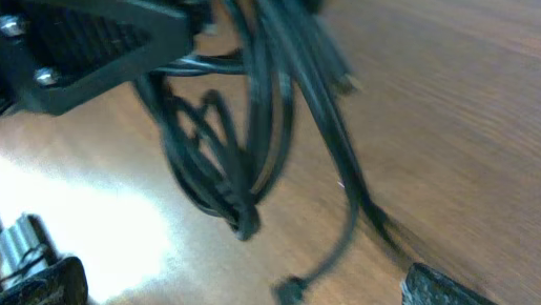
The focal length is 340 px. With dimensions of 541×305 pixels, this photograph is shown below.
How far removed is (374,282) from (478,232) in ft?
0.363

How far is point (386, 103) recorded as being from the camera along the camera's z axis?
42.8 cm

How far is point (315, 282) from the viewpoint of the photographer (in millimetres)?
369

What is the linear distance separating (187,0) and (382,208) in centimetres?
32.3

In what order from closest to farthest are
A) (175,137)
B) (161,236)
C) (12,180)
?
(175,137) → (161,236) → (12,180)

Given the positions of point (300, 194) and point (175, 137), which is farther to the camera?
point (300, 194)

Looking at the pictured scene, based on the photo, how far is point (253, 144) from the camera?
0.463 feet

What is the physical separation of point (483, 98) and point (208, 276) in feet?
1.238

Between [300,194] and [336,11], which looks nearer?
[300,194]

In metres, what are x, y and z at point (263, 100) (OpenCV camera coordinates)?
(-0.003, -0.020, 0.130)

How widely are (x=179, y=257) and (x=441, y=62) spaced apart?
16.02 inches

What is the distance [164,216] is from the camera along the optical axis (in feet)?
1.529

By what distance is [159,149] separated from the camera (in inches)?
20.36

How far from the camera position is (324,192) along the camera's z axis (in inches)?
16.00

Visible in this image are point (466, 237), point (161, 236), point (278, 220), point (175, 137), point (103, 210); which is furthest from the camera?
point (103, 210)

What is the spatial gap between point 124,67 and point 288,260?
0.315m

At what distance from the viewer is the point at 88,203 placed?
1.715ft

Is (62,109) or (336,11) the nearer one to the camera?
(62,109)

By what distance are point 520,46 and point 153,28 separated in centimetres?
44.1

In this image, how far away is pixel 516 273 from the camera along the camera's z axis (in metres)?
0.319

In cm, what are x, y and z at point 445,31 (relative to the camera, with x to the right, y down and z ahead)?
(21.9, -15.2, 44.3)

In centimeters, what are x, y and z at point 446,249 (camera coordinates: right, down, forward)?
(17.3, 9.6, 34.3)

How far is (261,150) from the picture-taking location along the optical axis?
0.461 ft
